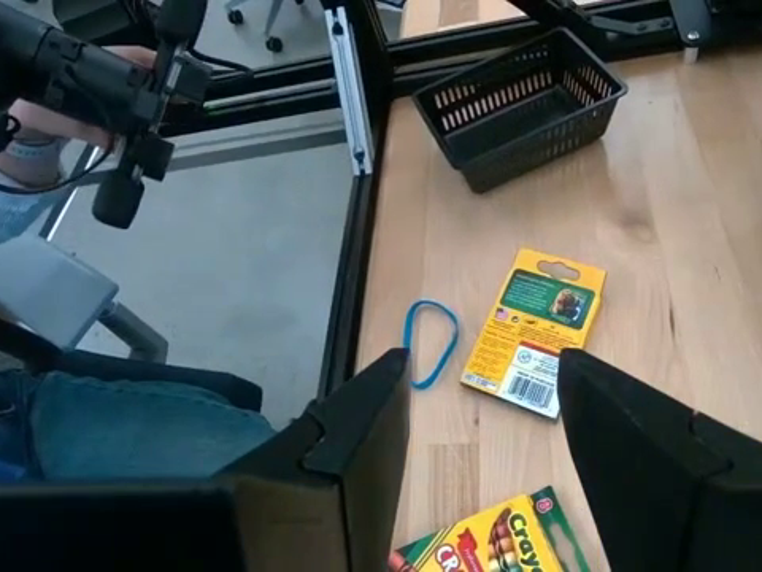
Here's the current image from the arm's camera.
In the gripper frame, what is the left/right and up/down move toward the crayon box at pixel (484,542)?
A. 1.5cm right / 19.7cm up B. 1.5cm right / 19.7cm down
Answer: B
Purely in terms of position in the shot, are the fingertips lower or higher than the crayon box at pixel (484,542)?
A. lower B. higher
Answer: B
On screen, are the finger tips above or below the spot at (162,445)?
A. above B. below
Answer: A
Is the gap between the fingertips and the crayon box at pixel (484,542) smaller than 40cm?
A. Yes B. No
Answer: A
